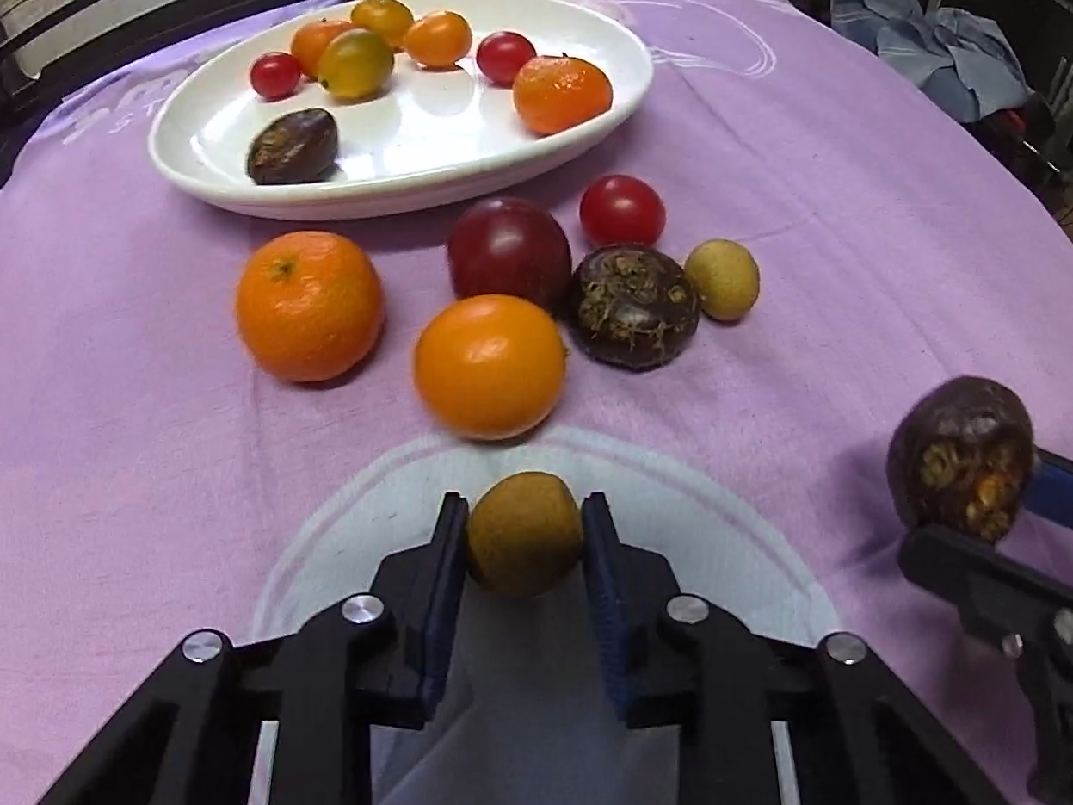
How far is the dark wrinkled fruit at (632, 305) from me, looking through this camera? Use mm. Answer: approximately 151 mm
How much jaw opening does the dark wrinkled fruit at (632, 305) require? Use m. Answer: approximately 0.040 m
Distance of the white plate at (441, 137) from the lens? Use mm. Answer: approximately 221 mm
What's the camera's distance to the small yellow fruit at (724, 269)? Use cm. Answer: approximately 15.9 cm
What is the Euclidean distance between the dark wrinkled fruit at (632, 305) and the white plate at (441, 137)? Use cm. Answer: approximately 13.2 cm
